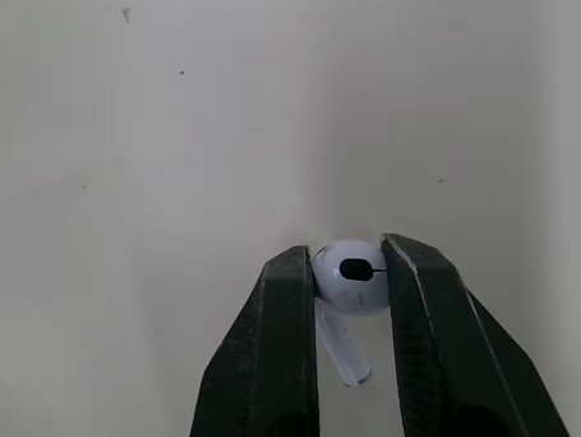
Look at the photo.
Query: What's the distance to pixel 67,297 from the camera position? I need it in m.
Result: Close to 0.126 m.
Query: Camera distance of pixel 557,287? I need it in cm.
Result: Estimated at 12.8 cm.
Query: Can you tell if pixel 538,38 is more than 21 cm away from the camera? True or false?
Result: false
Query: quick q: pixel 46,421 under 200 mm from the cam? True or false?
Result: true
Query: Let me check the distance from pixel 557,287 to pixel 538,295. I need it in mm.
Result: That's roughly 6 mm.
